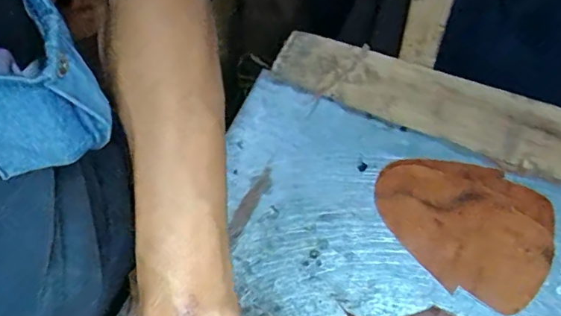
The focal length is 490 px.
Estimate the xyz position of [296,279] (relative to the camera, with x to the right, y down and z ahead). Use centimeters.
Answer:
(1.4, 10.2, 41.3)

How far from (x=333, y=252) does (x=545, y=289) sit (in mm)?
178

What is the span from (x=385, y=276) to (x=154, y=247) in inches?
8.48

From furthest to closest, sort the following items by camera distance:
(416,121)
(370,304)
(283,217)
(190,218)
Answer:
(416,121) > (283,217) > (370,304) > (190,218)

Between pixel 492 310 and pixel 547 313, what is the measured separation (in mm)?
44

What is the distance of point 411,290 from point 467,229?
0.242ft

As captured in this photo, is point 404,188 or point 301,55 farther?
point 301,55

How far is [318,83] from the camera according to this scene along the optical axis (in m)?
0.521

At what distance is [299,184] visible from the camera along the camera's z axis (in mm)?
457

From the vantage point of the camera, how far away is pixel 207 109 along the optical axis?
28.5 cm

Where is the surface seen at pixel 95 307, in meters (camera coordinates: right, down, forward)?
(-0.146, 0.118, 0.395)

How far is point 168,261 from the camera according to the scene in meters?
0.271

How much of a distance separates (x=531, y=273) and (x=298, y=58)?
31.3 centimetres

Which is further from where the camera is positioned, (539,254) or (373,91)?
(373,91)

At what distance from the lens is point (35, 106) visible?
0.703 feet

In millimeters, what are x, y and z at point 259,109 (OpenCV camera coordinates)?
(-21, -48, 493)

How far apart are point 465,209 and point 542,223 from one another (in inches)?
2.62

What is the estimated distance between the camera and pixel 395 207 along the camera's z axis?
0.437 m

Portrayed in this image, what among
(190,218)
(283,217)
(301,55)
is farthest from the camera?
(301,55)

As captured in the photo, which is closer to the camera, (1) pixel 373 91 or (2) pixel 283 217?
(2) pixel 283 217

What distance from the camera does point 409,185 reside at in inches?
17.38

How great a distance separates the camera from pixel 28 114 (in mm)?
213

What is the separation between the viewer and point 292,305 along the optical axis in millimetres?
402
